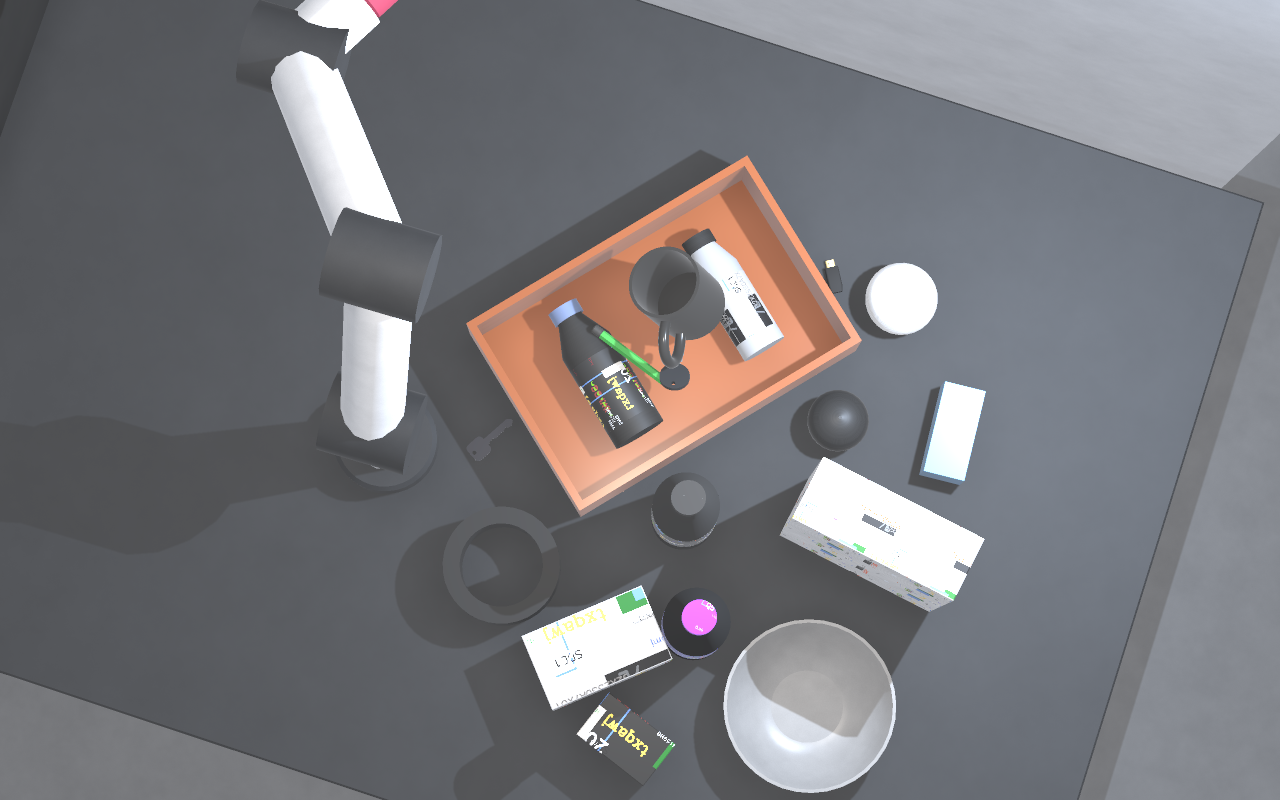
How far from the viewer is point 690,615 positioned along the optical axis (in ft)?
8.807

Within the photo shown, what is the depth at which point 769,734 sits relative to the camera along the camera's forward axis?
2.898 meters

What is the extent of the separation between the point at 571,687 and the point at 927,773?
0.342m

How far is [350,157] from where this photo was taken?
2511 mm

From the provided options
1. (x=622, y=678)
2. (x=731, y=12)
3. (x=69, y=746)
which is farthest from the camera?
(x=69, y=746)

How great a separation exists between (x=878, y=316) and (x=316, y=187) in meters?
0.619

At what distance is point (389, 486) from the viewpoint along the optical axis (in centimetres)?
289.2

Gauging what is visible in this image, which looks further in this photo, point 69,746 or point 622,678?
point 69,746

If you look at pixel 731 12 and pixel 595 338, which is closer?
pixel 595 338

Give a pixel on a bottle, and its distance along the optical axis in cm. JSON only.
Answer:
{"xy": [684, 510], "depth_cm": 269.4}

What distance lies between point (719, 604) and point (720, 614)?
1.3 cm

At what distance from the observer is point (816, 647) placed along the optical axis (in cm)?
289.8

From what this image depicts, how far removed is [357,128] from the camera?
8.339 feet

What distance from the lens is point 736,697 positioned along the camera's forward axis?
2.878m

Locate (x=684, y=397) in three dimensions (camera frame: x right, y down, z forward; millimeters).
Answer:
(41, -2, 2935)

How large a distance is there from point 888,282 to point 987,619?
0.326 metres

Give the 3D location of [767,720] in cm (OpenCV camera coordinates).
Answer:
(11.7, 29.5, 290.0)

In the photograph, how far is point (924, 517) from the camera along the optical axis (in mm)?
2710

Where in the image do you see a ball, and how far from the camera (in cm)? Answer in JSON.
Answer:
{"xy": [838, 420], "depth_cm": 287.9}
